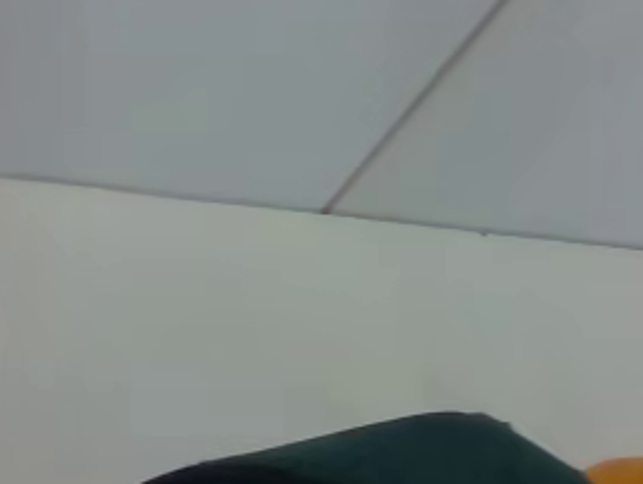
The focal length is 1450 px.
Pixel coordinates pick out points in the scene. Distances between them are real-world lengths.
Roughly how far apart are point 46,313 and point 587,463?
221mm

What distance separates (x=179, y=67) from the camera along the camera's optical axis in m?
0.457

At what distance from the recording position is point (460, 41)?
489mm

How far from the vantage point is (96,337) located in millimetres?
459

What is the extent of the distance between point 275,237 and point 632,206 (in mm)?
172

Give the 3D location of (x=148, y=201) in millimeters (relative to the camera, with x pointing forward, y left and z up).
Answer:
(509, 61, 14)

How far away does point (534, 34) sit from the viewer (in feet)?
1.634

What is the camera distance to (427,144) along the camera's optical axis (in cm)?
53.5

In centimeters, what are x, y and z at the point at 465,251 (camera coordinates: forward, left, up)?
(58.9, -5.8, -0.4)

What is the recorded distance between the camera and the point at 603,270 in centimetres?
63.3

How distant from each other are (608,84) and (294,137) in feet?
0.393

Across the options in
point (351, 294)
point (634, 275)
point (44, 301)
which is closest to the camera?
point (44, 301)

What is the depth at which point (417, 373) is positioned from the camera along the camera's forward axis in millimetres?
532

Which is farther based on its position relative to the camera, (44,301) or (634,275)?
(634,275)

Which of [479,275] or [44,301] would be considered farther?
[479,275]

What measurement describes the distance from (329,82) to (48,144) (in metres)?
0.095

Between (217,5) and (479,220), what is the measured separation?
7.55 inches

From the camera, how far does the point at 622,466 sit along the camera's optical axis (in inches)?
19.85

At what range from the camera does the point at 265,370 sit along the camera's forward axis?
1.606 feet

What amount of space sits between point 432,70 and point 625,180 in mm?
137

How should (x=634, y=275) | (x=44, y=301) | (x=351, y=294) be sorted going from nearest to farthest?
1. (x=44, y=301)
2. (x=351, y=294)
3. (x=634, y=275)

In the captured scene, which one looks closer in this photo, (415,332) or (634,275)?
(415,332)

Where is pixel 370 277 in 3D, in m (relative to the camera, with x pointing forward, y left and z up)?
(0.548, -0.018, -0.014)
